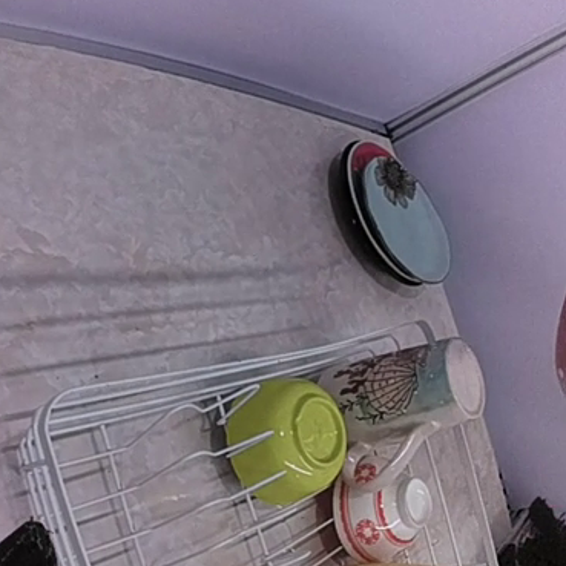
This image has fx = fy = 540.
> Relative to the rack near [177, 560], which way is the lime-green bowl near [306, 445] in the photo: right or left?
right
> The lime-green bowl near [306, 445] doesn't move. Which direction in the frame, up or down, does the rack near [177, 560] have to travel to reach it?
up
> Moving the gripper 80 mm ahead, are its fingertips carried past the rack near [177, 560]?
No
